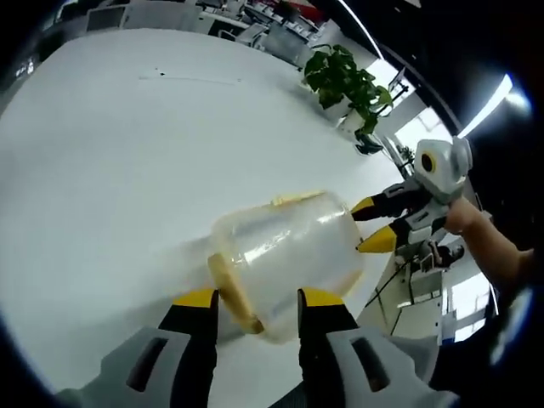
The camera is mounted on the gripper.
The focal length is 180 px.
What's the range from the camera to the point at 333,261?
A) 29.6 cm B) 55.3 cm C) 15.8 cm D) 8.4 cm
C) 15.8 cm
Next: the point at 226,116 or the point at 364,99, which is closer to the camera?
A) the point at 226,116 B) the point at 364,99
A) the point at 226,116
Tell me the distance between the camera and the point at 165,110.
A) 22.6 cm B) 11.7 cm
A) 22.6 cm
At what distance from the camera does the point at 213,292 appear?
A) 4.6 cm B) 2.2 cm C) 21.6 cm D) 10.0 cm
D) 10.0 cm
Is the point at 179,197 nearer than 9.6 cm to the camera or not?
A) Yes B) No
B) No
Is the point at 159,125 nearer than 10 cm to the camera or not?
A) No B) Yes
A) No
